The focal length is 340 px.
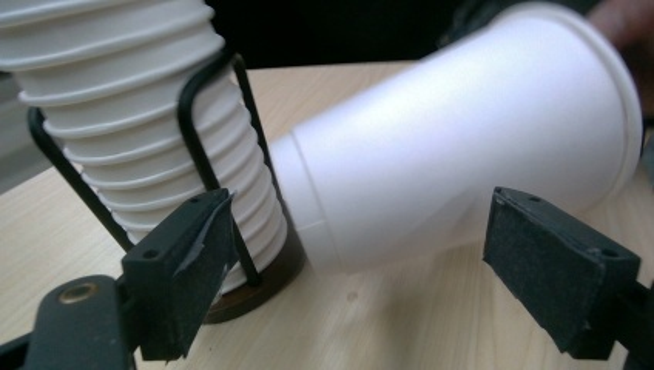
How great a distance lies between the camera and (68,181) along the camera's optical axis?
0.525 feet

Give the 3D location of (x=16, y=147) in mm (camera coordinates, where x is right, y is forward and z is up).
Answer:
(-1169, 1249, 143)

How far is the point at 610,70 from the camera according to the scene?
0.116 meters

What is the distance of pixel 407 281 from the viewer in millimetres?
189

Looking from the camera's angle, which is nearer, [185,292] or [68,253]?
[185,292]

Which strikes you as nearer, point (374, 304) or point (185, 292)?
point (185, 292)

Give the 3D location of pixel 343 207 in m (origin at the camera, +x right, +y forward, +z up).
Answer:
(0.006, 0.124, -0.008)

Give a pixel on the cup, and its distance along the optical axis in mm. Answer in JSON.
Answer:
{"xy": [463, 145], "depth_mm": 119}

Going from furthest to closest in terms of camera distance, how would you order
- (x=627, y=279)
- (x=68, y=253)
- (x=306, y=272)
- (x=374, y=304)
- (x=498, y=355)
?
1. (x=68, y=253)
2. (x=306, y=272)
3. (x=374, y=304)
4. (x=498, y=355)
5. (x=627, y=279)

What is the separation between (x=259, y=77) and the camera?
0.570m

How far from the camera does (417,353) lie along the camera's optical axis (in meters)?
0.156

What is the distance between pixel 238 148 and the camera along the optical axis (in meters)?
0.171

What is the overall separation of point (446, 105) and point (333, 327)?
0.404 ft

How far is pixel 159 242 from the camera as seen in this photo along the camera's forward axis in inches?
2.67

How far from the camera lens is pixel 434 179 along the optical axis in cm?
12.1

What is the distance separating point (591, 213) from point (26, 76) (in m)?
0.288

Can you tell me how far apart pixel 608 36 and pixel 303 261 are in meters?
0.187

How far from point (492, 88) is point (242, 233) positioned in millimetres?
136
